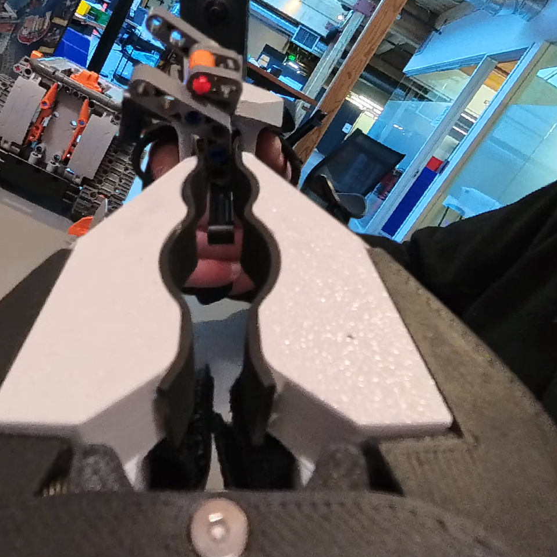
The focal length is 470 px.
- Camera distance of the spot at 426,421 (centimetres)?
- 7.0 cm, roughly.
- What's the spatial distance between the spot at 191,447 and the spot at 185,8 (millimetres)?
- About 260 mm, straight-line.
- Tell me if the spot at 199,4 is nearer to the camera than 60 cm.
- yes
